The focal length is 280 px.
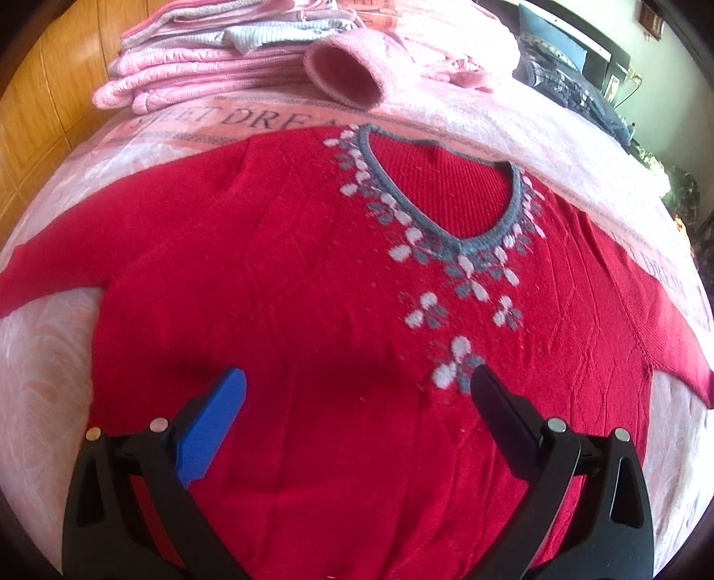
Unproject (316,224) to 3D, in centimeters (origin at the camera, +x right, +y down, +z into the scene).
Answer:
(-2.7, -4.5, 17.4)

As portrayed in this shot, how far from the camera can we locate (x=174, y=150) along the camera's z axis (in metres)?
0.220

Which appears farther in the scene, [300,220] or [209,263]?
[300,220]

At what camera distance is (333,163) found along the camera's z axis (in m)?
0.209

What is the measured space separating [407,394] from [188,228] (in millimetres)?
176

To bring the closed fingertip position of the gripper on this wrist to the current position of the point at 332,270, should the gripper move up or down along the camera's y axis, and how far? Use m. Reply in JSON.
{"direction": "up", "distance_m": 0.049}

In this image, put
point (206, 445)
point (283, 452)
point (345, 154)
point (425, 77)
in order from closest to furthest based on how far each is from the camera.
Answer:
point (206, 445) → point (283, 452) → point (345, 154) → point (425, 77)

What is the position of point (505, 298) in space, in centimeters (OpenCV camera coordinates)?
(9.4, 0.2, 15.8)

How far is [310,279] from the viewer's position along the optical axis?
15.2 centimetres

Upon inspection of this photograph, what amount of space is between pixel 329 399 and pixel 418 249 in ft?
0.349

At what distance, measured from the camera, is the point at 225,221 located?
0.169 metres

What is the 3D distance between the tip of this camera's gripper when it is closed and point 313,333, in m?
0.027

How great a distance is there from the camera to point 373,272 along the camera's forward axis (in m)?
0.158

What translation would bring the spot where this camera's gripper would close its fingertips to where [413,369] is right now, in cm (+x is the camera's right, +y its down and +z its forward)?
(2.7, 0.2, 0.1)

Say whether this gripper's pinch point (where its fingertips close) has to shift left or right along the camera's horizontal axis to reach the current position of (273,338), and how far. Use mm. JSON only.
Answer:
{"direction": "left", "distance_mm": 42}

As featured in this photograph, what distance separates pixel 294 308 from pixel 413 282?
69 millimetres

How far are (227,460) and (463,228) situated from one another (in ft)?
0.674

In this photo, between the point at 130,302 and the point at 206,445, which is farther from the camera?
the point at 130,302

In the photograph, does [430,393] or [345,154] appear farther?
[345,154]

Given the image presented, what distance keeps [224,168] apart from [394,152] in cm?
15.3

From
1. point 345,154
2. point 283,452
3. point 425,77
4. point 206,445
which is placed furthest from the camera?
point 425,77

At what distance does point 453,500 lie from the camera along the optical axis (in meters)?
0.099

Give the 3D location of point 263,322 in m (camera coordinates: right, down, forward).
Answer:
(-0.049, 0.014, 0.136)

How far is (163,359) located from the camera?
0.118m

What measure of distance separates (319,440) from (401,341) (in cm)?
6.4

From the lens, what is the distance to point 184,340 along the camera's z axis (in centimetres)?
12.5

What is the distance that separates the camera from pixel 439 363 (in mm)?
134
